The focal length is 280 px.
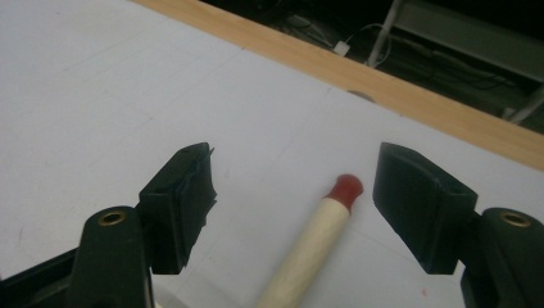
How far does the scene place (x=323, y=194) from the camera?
224mm

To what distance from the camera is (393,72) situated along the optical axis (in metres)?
1.59

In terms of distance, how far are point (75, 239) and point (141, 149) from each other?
0.08 meters

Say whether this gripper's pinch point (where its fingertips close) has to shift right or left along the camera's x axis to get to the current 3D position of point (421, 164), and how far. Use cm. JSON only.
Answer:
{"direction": "right", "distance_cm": 3.5}

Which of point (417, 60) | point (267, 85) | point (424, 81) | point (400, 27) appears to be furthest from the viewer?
point (417, 60)

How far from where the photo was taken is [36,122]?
23.9 centimetres

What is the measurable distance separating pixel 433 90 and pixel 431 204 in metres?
1.72

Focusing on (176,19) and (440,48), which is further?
(440,48)

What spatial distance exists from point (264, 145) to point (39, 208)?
17.2 cm

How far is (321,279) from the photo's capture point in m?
0.18

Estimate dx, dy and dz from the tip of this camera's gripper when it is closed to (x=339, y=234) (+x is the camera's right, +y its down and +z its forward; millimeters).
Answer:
(37, 48, 77)

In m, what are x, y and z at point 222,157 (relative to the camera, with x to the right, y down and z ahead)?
(-0.041, 0.003, 0.237)

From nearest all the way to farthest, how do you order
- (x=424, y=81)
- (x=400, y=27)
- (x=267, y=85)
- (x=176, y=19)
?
(x=267, y=85)
(x=176, y=19)
(x=400, y=27)
(x=424, y=81)

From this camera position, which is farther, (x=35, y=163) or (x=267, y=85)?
(x=267, y=85)

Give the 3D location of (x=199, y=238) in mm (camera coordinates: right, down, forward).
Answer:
(-49, 58, 191)

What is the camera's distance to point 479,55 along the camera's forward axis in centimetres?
131.9

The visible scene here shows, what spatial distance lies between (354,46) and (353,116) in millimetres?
1531

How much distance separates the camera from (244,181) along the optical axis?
224 millimetres

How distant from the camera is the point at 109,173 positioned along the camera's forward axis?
8.48 inches

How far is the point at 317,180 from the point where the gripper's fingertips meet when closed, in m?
0.12

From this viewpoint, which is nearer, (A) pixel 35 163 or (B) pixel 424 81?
(A) pixel 35 163

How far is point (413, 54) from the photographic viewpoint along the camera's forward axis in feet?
5.72

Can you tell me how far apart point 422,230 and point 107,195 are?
206mm

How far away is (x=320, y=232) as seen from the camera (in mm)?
181

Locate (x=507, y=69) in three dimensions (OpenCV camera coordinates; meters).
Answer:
(1.187, -0.422, 1.393)

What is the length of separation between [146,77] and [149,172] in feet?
0.41

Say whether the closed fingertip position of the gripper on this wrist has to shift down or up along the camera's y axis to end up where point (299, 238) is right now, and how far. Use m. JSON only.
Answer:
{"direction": "down", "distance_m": 0.049}
